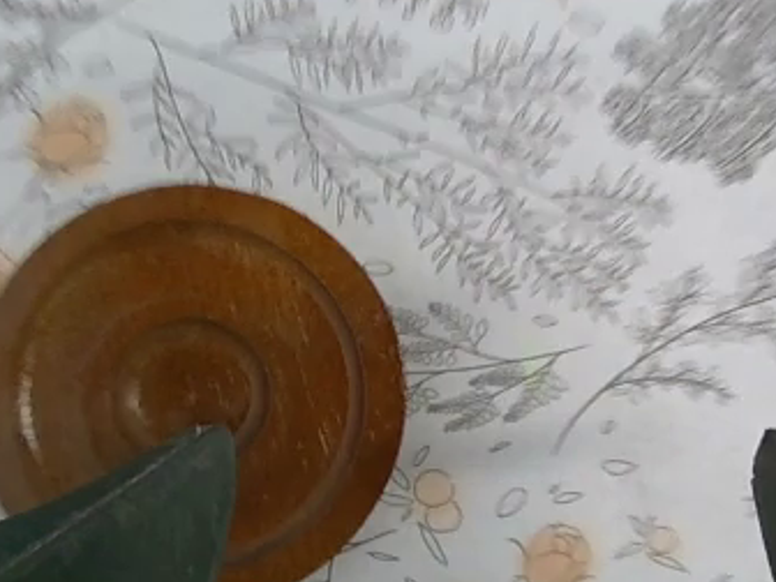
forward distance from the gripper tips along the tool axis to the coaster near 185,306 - 0.074 meters
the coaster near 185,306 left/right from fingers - left 0.081 meters
